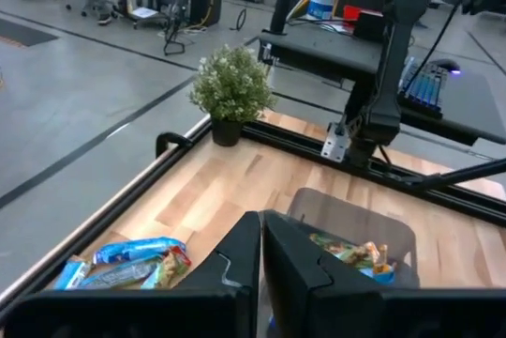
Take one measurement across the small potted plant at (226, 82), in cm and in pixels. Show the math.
Actual size: about 15.7 cm
Edges: (211, 55), (249, 121)
Size in pixels = sqrt((249 - 211)^2 + (121 - 55)^2) = 76 px
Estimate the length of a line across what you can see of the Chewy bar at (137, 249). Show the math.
Actual size: about 13.2 cm
Edges: (94, 255), (183, 243)
Size in pixels = sqrt((183 - 94)^2 + (255 - 243)^2) = 90 px
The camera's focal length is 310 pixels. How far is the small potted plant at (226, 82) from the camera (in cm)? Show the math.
Distance = focal length * actual size / size in pixels = 310 * 15.7 / 76 = 64.0 cm
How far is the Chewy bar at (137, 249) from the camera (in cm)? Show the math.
Distance = focal length * actual size / size in pixels = 310 * 13.2 / 90 = 45.5 cm
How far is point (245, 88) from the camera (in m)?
0.60
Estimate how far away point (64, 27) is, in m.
3.65
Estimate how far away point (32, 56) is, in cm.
294.2
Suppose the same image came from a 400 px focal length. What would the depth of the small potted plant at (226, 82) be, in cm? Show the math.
Distance = focal length * actual size / size in pixels = 400 * 15.7 / 76 = 82.6 cm
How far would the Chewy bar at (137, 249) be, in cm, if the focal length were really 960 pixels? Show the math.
Distance = focal length * actual size / size in pixels = 960 * 13.2 / 90 = 140.8 cm
